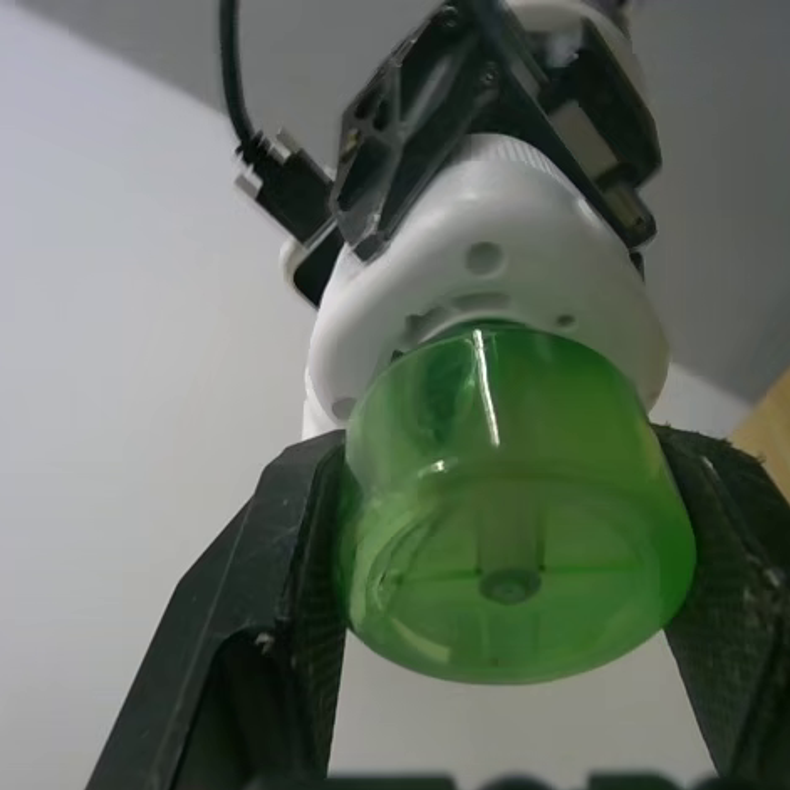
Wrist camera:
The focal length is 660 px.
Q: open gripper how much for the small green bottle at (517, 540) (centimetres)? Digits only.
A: 3.8
